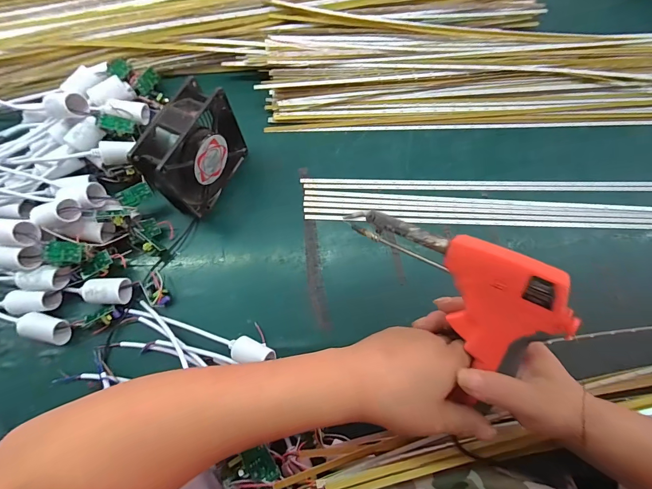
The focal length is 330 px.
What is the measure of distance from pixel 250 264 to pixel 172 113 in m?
0.18

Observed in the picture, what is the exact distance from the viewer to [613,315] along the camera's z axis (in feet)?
1.52

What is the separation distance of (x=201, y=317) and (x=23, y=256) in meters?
0.20

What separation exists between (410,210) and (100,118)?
401mm

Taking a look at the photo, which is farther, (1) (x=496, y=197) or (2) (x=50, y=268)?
(1) (x=496, y=197)

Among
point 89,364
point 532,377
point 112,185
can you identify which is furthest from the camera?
point 112,185

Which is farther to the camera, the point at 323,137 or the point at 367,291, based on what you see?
the point at 323,137

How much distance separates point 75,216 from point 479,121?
0.54m

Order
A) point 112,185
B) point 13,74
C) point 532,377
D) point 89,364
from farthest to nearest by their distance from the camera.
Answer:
point 13,74 > point 112,185 > point 89,364 > point 532,377

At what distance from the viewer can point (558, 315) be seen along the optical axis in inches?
8.53

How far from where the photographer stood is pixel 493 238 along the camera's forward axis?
1.371 ft

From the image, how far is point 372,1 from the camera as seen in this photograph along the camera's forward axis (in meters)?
0.51

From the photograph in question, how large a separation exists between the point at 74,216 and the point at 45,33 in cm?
30.4

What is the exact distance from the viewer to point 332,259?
420mm

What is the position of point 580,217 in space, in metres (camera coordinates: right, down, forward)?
(0.342, -0.036, 0.432)

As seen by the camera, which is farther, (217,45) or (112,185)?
(217,45)

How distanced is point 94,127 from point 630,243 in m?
0.70

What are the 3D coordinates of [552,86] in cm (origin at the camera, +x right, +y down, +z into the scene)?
(33.5, -23.2, 48.1)

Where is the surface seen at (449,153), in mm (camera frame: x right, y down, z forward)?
(182, -133, 481)

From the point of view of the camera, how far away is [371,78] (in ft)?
1.60

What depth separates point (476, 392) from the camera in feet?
0.77

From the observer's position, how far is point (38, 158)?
426mm

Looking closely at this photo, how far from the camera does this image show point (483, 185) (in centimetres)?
45.7
